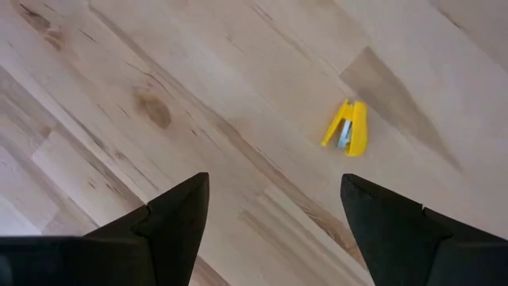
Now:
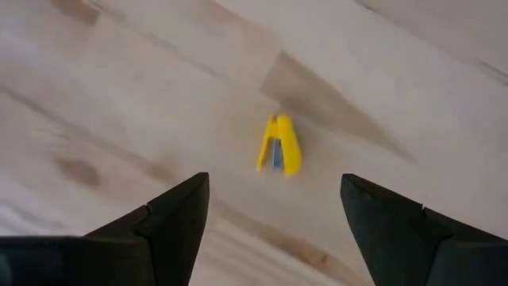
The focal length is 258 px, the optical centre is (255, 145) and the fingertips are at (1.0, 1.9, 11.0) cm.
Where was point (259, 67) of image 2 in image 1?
[343, 55]
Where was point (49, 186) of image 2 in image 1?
[122, 117]
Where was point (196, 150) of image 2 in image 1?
[268, 115]
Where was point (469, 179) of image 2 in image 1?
out of view
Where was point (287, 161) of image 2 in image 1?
[353, 143]
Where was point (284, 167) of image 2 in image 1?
[349, 148]
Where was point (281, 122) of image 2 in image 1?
[357, 107]
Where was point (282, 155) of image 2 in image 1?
[350, 136]
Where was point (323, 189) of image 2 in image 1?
[376, 176]
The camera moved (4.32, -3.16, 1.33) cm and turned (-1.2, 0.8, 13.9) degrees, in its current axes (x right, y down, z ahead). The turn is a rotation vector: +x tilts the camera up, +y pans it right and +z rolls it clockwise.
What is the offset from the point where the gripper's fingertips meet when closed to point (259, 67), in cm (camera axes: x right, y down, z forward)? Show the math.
In image 1: (343, 55)
Lens distortion: small
With the camera's turn undone = (343, 55) rotated by (1.2, -0.8, -13.9) degrees = (315, 31)
Parallax in x = 315 − 259 = 56 px
Pixels from centre = 315 − 255 = 60 px
Depth = (focal length × move right − pixels from centre × move ahead) / parallax = (258 × 4.32 − 60 × 1.33) / 56 = (1114.56 − 79.8) / 56 = 1034.76 / 56 = 18.5 cm
Right of the camera = (x − centre x) × depth / focal length = (259 − 255) × 18.5 / 258 = 0.3 cm
Down from the camera = (y − centre y) × depth / focal length = (67 − 145) × 18.5 / 258 = -5.6 cm
From the fingertips = (right, down, depth) − fingertips = (0.3, -5.6, 18.5) − (1.0, 1.9, 11.0) = (-0.7, -7.5, 7.5) cm
Between the fingers? no
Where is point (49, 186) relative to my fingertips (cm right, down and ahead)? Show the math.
In image 1: (122, 117)
Lens distortion: small
With the camera's turn undone = (122, 117) rotated by (1.2, -0.8, -13.9) degrees = (114, 145)
Parallax in x = 114 − 49 = 65 px
Pixels from centre = 114 − 255 = -141 px
Depth = (focal length × move right − pixels from centre × move ahead) / parallax = (258 × 4.32 − (-141) × 1.33) / 65 = (1114.56 − (-187.53)) / 65 = 1302.09 / 65 = 20.0 cm
Right of the camera ≈ -16.2 cm
Down from the camera ≈ 3.2 cm
From the fingertips = (right, down, depth) − fingertips = (-16.2, 3.2, 20.0) − (1.0, 1.9, 11.0) = (-17.2, 1.3, 9.0) cm
Between the fingers? no
